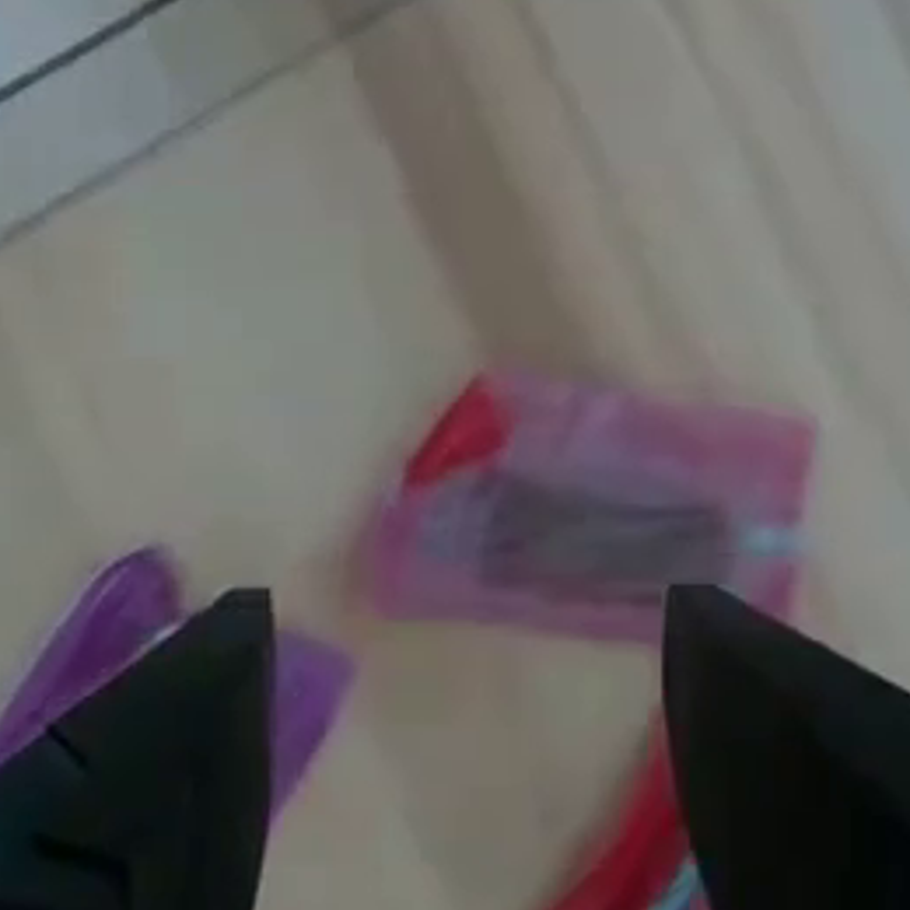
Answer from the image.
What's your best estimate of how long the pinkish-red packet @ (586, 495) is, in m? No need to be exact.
0.11 m
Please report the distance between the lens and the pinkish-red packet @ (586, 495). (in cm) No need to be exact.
29 cm
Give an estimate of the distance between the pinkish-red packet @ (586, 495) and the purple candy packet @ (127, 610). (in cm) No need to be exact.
12 cm
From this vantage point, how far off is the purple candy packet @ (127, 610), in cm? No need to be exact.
28 cm
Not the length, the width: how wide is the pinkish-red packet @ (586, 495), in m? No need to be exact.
0.06 m
